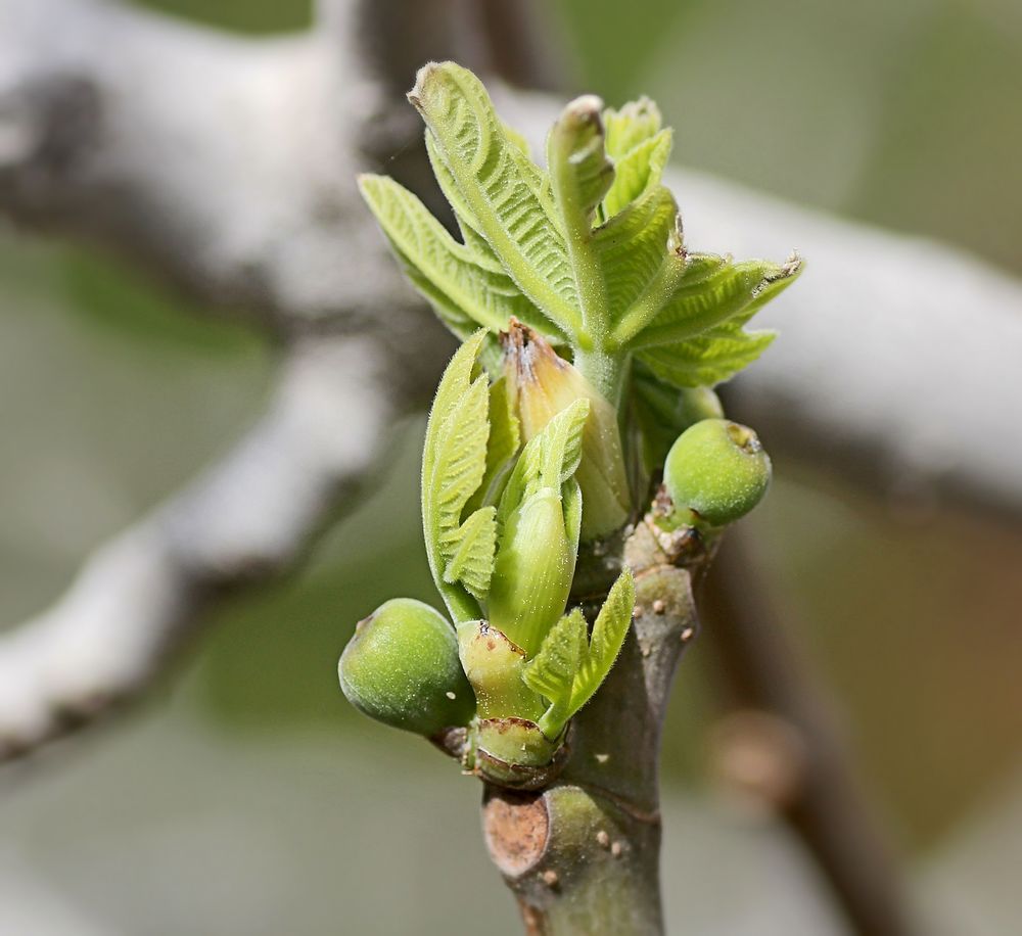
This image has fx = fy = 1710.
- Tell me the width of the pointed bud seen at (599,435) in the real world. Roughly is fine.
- 1 centimeter
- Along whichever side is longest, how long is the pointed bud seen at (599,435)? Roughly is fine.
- 2 centimeters
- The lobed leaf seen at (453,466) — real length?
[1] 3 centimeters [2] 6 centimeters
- 1
